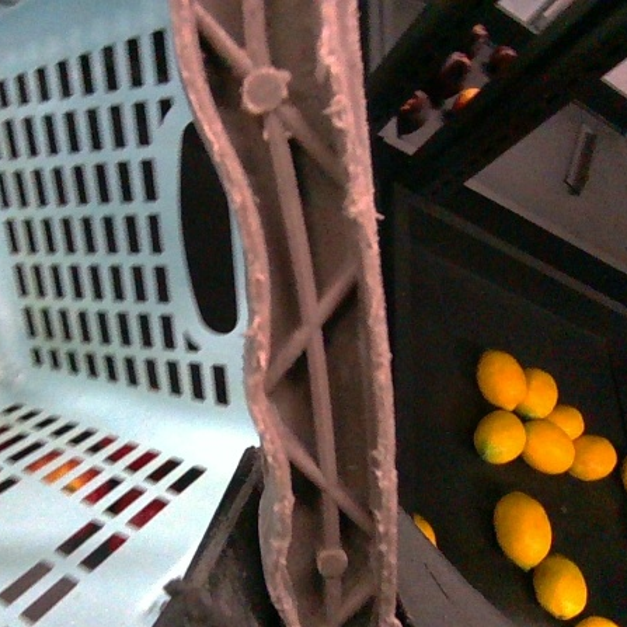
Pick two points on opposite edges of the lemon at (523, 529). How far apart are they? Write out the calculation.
Real size ≈ 7.4 cm
Opposite edges: (497, 542), (548, 517)
Size in pixels = √((548 - 497)² + (542 - 517)²) = 57 px
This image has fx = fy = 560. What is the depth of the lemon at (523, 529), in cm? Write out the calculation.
Distance from the camera = focal length × real size / size in pixels = 560 × 7.4 / 57 = 72.7 cm
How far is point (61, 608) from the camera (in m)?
0.214
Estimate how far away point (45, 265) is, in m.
0.318
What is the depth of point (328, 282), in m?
0.068
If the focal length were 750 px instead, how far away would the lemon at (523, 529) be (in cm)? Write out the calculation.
Distance from the camera = focal length × real size / size in pixels = 750 × 7.4 / 57 = 97.4 cm
